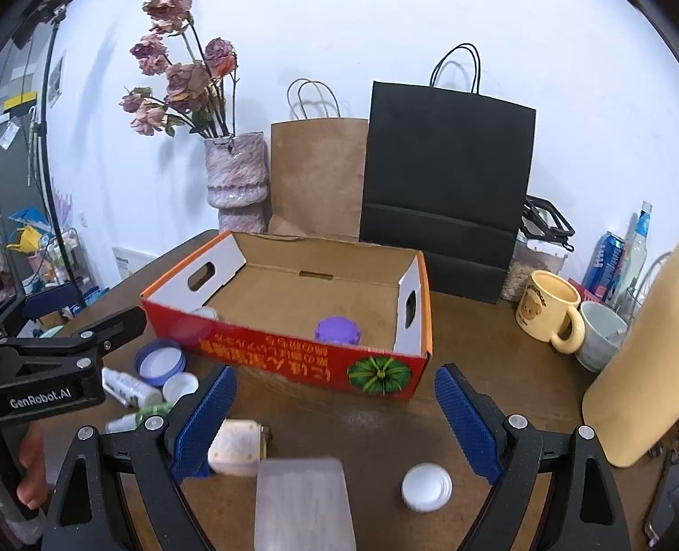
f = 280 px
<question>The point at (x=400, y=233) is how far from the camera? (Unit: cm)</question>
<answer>42 cm</answer>
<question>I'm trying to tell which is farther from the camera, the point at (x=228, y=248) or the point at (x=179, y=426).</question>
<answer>the point at (x=228, y=248)</answer>
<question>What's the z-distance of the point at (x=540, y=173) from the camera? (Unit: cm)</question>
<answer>38 cm</answer>
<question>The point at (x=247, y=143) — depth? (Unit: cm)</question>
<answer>45 cm</answer>
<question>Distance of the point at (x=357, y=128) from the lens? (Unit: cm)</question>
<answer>42 cm</answer>
